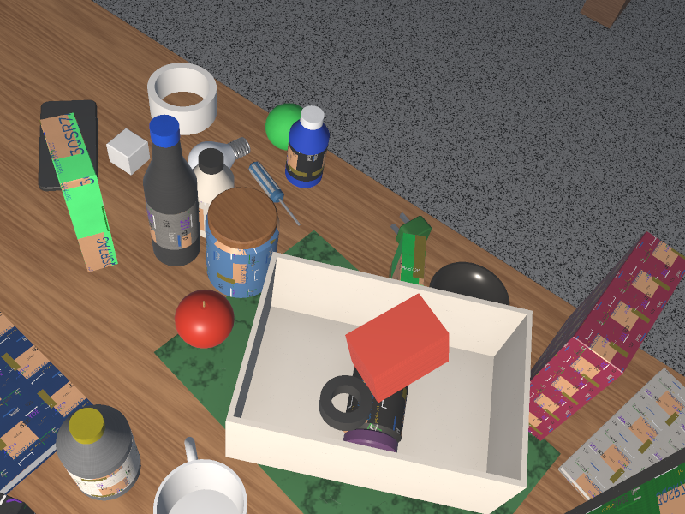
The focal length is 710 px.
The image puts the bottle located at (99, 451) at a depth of 65.6 centimeters.
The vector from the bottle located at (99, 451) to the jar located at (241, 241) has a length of 26.2 centimeters.
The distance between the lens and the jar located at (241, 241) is 78.6 centimeters.
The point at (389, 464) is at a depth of 70.8 centimeters.
